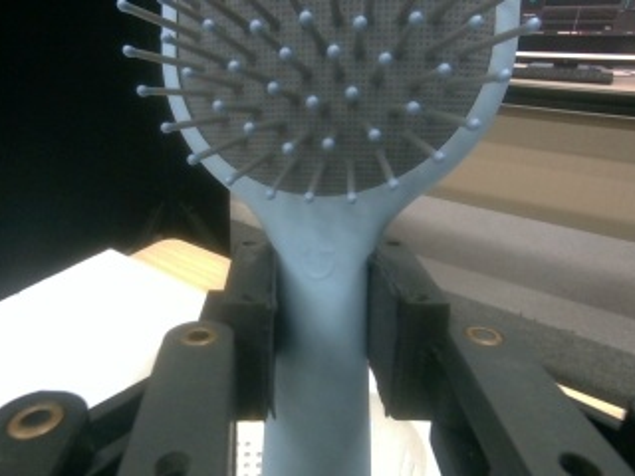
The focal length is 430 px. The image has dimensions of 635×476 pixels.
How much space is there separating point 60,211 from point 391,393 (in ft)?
3.73

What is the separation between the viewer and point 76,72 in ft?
3.07

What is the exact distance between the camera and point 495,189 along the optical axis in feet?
5.09

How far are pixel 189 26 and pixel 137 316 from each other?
41.2cm

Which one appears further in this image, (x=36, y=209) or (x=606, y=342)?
(x=606, y=342)

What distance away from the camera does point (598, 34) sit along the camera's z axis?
1.49m

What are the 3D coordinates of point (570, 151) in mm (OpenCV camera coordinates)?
(770, -265, 1388)

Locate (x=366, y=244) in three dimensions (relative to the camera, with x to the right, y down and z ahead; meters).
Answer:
(0.010, 0.001, 0.090)

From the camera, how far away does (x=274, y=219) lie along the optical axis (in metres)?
0.09

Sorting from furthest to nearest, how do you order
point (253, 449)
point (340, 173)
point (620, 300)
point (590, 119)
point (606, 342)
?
point (620, 300) > point (606, 342) > point (590, 119) > point (253, 449) > point (340, 173)

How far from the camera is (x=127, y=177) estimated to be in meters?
1.15

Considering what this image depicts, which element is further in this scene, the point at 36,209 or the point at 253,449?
the point at 36,209

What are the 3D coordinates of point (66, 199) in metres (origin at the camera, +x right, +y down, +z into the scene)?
(-0.622, -0.096, 1.014)

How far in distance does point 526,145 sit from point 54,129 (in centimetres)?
136.6

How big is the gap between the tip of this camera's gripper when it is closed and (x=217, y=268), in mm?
465

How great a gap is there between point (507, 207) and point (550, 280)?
0.50 meters

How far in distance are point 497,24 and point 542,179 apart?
1554 millimetres

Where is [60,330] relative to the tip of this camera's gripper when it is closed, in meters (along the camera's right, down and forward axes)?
(-0.258, 0.087, 0.299)

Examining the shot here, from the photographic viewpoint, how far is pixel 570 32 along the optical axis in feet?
5.01

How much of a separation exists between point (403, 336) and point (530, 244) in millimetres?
2269

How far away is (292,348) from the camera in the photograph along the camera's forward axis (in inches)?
3.62

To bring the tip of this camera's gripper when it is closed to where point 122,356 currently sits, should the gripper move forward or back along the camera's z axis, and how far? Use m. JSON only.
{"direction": "forward", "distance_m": 0.274}

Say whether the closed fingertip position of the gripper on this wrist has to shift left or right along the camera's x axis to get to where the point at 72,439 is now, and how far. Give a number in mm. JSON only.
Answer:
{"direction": "left", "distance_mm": 29}

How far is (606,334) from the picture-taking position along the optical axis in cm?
155.6

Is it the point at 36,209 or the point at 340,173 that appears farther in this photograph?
the point at 36,209

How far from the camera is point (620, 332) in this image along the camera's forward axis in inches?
61.66

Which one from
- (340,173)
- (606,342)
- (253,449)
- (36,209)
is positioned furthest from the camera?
(606,342)
